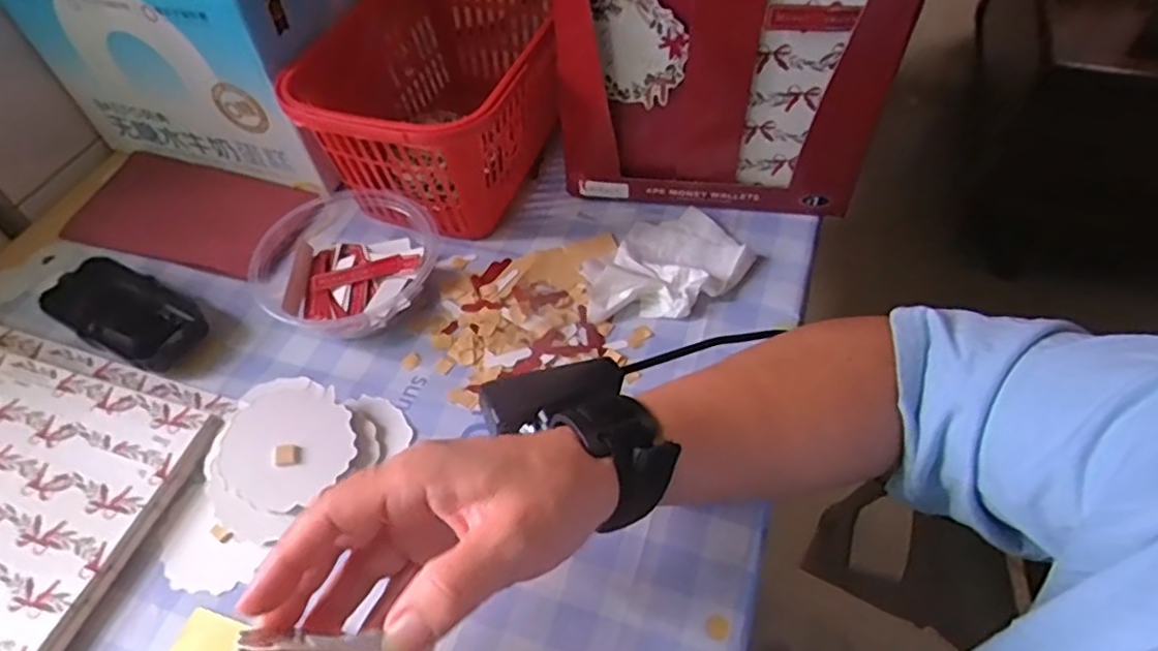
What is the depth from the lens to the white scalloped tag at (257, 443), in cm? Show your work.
Edges: (217, 451), (357, 451)
Actual size across the line of sight ≈ 7.8 cm
Size in the image = 357 - 217 = 140 px
Focal length ≈ 680 px
Distance = focal length · actual size / size in the image = 680 · 7.8 / 140 = 37.9 cm
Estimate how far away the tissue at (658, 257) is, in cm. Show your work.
Edges: (587, 304), (755, 254)
Actual size across the line of sight ≈ 11.6 cm
Size in the image = √((755 - 587)² + (304 - 254)²) = 175 px
Distance = focal length · actual size / size in the image = 680 · 11.6 / 175 = 45.1 cm
